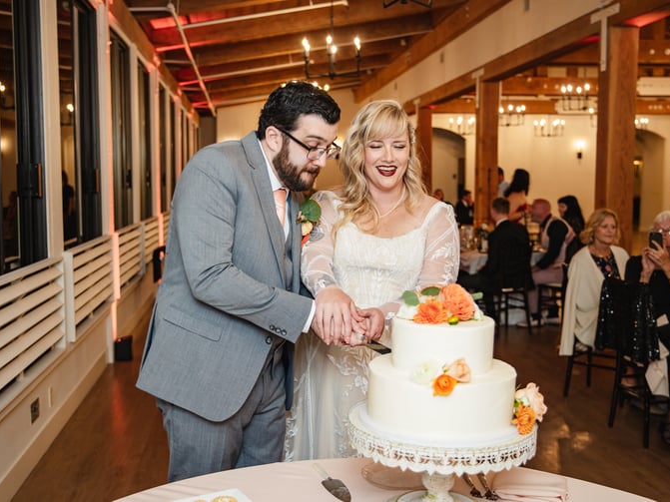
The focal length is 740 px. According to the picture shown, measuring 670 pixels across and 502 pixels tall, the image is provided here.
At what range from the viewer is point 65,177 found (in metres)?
5.93

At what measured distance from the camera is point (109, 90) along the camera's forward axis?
7.11m

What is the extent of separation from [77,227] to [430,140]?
10171mm

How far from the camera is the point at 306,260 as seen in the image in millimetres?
2730

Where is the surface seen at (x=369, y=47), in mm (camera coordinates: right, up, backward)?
(736, 4288, -15509)

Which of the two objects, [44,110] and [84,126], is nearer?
[44,110]

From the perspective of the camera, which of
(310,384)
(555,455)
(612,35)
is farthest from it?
(612,35)

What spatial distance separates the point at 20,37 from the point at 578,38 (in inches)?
218

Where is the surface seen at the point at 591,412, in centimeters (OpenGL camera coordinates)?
(191, -120, -546)

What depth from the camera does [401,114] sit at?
8.96 feet

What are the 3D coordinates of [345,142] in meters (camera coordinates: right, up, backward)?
(0.04, 0.42, -2.83)

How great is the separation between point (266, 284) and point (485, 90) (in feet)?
30.9

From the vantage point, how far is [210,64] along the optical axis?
13.5 meters

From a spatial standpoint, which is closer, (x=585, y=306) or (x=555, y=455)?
(x=555, y=455)

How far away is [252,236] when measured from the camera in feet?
7.57

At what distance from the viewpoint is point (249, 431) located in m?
2.58

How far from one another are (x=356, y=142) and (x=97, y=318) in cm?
417

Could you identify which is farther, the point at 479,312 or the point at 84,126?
the point at 84,126

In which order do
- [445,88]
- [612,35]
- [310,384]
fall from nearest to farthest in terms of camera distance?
[310,384] < [612,35] < [445,88]

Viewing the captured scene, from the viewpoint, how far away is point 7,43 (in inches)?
170

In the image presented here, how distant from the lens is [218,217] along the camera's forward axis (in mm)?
2191

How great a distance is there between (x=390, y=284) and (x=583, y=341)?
3454 mm

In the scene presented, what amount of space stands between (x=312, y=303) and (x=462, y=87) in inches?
408
